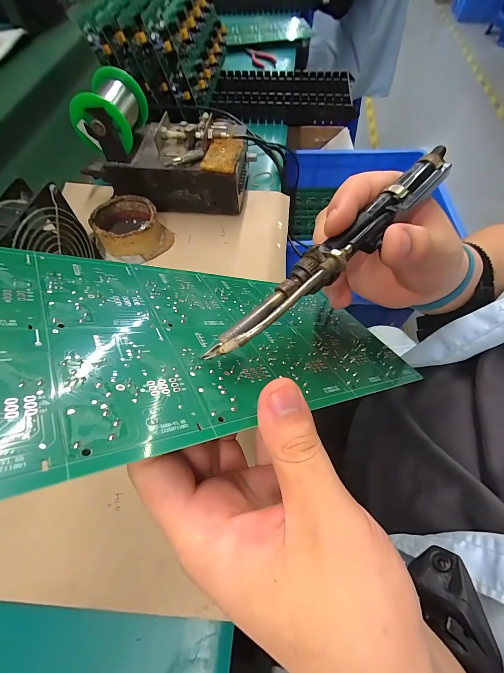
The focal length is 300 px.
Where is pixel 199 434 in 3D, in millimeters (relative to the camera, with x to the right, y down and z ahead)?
(-20, 38, 114)

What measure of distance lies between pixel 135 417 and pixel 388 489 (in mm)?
267

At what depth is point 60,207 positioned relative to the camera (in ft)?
1.020

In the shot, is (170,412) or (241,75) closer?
(170,412)

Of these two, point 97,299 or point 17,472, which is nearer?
point 17,472

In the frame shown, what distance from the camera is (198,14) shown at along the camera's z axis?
0.517 metres

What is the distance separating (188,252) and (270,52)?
656mm

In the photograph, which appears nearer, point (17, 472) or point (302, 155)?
point (17, 472)

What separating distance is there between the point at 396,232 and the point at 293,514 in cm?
14.8

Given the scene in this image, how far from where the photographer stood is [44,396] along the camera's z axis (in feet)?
0.330

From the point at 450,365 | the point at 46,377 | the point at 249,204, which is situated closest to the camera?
the point at 46,377

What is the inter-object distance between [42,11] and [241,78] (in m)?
1.080

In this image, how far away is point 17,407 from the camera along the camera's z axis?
94mm

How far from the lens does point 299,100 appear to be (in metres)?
0.543

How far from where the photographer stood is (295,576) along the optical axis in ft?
0.337

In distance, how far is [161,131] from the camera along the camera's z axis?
0.396m

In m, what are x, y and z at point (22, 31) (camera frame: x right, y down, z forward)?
(-0.676, -0.897, 0.872)

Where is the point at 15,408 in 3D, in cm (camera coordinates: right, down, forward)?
(-7.5, 2.3, 9.4)

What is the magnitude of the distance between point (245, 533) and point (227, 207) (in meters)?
0.407

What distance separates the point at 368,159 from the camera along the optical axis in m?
0.917

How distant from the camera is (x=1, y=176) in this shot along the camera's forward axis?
1.006m

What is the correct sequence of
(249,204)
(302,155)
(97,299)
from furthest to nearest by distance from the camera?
(302,155)
(249,204)
(97,299)

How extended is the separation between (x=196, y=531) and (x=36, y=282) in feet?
0.440
